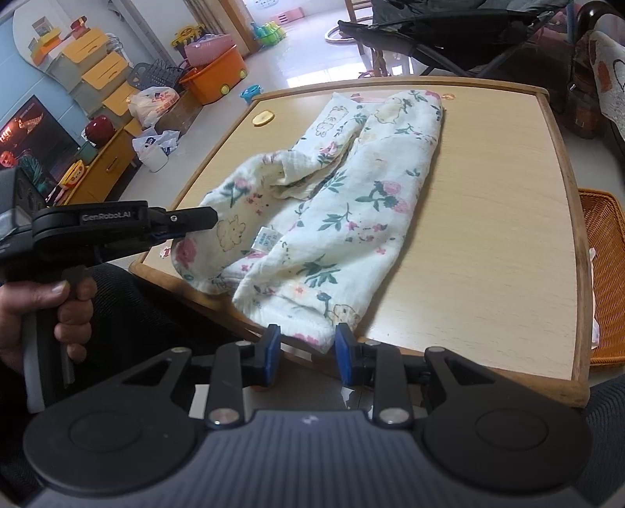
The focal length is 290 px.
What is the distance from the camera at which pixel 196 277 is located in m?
0.24

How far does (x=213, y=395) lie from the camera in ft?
0.20

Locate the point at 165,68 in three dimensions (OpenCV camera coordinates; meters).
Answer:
(-1.199, -1.614, 1.822)

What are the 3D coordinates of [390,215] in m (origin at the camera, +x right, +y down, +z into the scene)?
(0.062, -0.035, 0.214)

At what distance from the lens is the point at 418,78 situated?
0.34 meters

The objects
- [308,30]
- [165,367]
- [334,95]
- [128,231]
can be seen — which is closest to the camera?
[165,367]

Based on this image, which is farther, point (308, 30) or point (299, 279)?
point (308, 30)

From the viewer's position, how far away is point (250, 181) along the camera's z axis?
247mm

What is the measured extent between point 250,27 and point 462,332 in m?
3.48

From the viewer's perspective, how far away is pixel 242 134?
43.1 cm

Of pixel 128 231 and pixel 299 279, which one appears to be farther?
pixel 299 279

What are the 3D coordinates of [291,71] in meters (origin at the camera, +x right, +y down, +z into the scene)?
(-0.124, -1.366, 1.770)

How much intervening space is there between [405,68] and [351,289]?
1.52 m

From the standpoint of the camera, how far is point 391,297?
20.6cm

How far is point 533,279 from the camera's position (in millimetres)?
169

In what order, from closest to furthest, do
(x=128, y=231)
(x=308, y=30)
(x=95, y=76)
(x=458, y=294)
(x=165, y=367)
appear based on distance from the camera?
1. (x=165, y=367)
2. (x=128, y=231)
3. (x=458, y=294)
4. (x=95, y=76)
5. (x=308, y=30)

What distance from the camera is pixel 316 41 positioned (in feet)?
6.75

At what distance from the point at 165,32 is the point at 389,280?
301.6 cm

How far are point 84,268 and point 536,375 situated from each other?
0.33 metres

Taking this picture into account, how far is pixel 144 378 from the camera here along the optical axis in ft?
0.23

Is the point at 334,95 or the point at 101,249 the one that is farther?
the point at 334,95

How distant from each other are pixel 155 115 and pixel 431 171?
6.795 feet

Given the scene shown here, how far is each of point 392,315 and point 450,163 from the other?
6.45 inches
